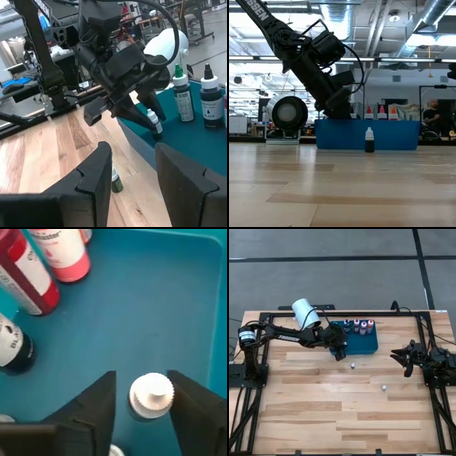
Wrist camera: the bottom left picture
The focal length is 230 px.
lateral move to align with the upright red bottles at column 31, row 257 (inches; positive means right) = -2.8
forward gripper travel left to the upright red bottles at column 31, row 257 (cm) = 6.3
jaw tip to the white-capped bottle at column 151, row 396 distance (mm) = 31
